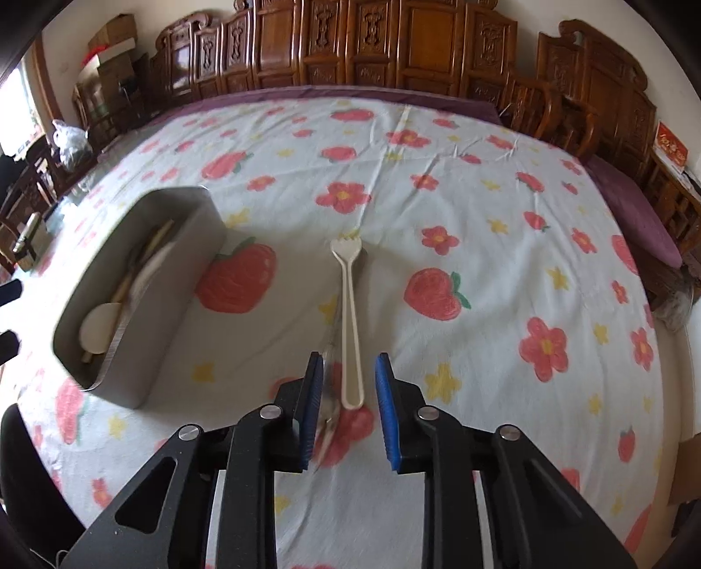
Need depth of the cream fork at (349, 315) from the camera.
19.4 centimeters
How far does the tray at (175, 280) lie from the point of view of this shot?
18.4 centimeters
Which is nearer in depth, the spot at (232, 281) or the metal fork at (329, 407)?
the metal fork at (329, 407)
Between the spot at (447, 243) and the spot at (548, 198), which is further from where the shot was taken?
the spot at (548, 198)
